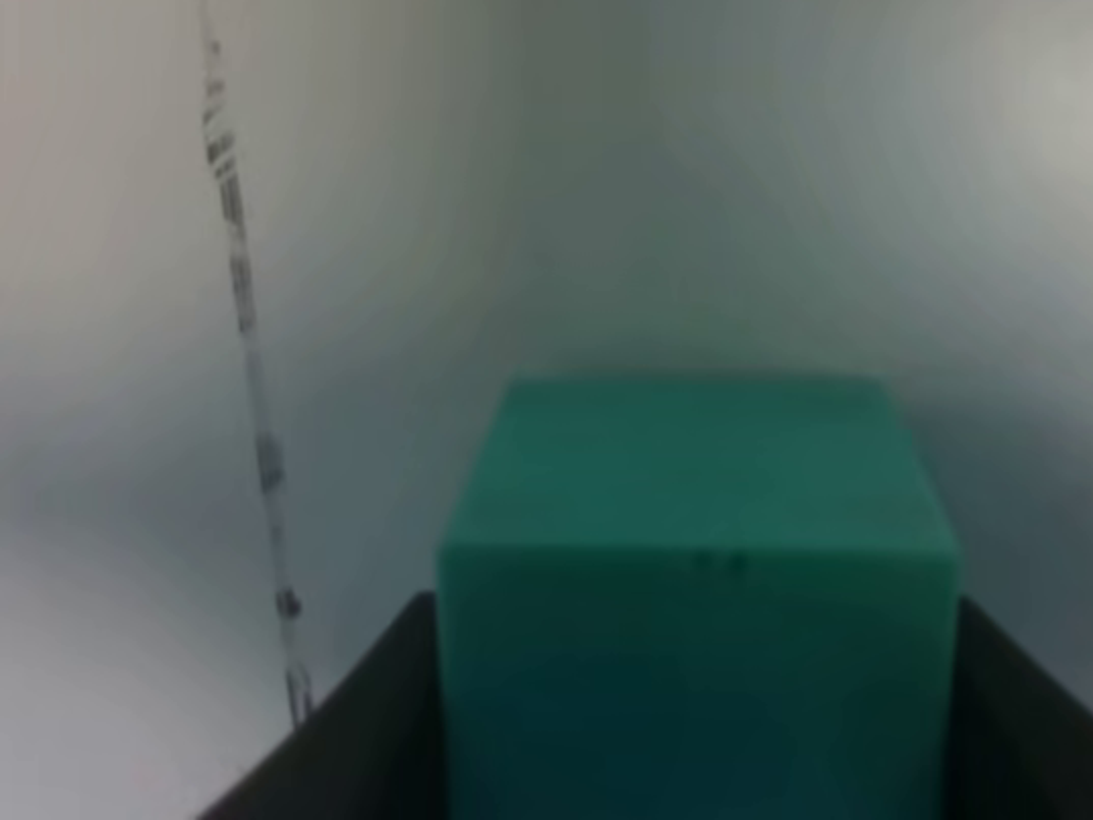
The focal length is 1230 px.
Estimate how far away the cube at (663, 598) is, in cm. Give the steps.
True size ≈ 4.1 cm
Edges: (438, 598), (957, 598)
Size in the image = 957 - 438 = 519 px
Depth = focal length · true size / size in the image = 1230 · 4.1 / 519 = 9.7 cm
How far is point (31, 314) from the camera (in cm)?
15.0
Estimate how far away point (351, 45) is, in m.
0.133
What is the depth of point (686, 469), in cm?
11.5
